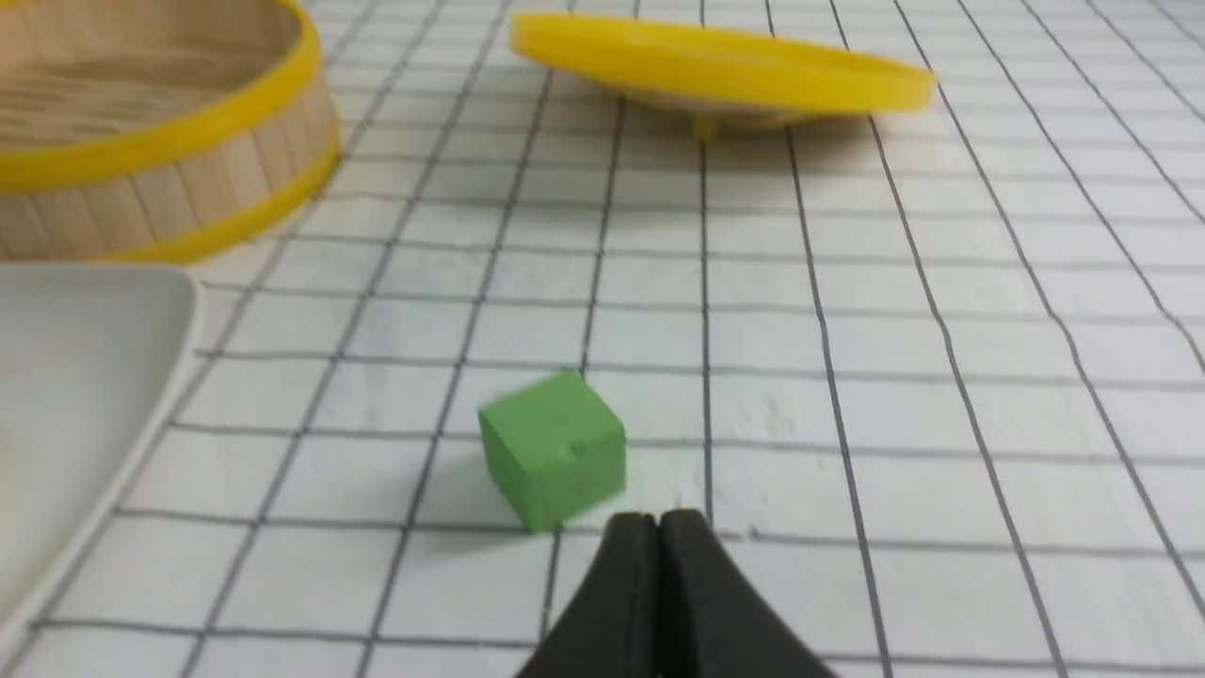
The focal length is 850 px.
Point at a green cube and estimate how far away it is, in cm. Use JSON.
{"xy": [555, 450], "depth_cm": 25.3}
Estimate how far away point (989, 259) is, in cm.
38.7
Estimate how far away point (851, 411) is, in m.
0.31
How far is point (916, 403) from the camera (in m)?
0.32
